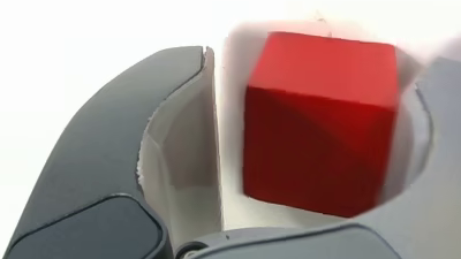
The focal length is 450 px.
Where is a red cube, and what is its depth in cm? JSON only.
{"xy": [320, 93], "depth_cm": 11.6}
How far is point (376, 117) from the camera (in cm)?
11.2
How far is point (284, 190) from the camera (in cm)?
13.1
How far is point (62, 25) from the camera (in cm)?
17.7
